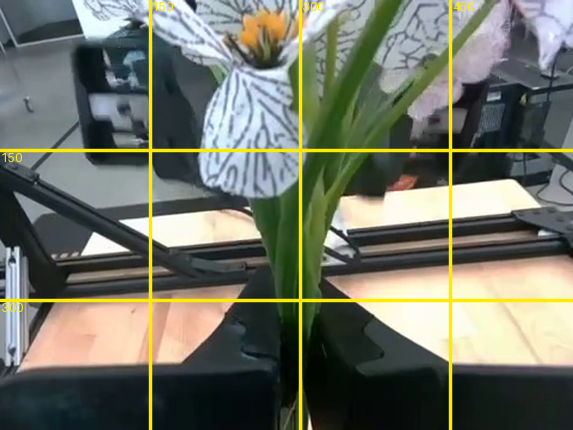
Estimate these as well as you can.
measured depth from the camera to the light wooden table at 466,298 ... 49 cm
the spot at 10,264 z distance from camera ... 47 cm
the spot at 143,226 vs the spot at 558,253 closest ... the spot at 558,253
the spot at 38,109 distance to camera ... 354 cm
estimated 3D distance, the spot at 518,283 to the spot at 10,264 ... 65 cm
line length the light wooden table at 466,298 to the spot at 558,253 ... 15 cm
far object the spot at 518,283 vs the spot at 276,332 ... the spot at 518,283
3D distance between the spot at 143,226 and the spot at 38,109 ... 377 cm
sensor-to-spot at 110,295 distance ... 54 cm
